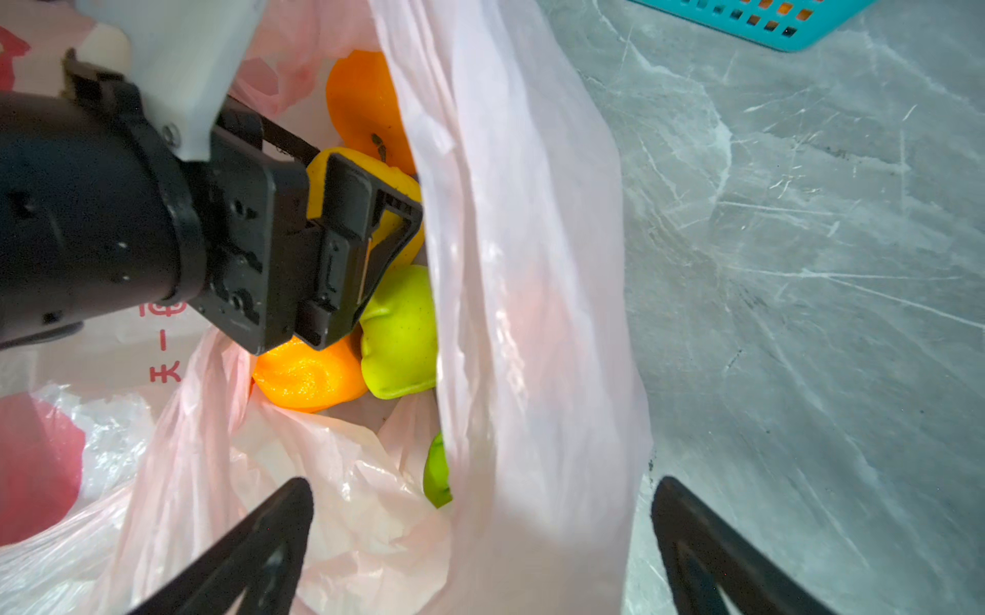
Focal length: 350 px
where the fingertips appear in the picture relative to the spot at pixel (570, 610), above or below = above
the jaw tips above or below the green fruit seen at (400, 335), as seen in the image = below
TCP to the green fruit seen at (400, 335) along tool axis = 8.4 cm
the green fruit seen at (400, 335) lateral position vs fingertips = left by 3.8 cm
